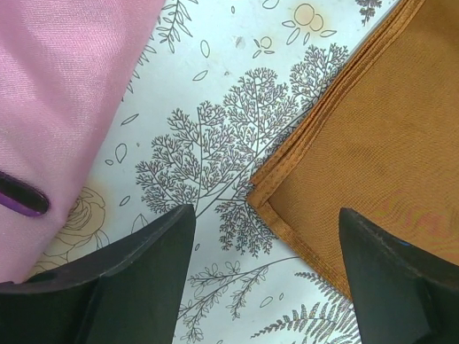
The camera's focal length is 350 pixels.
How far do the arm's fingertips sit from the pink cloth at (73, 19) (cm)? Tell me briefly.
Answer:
10.1cm in a straight line.
